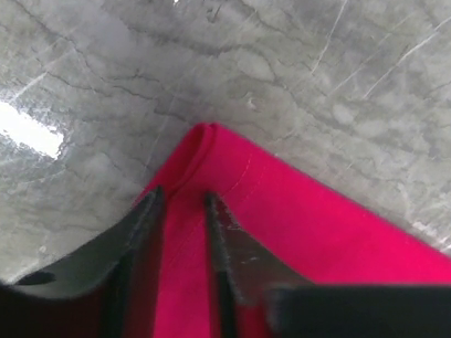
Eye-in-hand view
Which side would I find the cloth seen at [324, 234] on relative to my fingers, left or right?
right

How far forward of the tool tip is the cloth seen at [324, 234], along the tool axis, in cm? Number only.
0.5

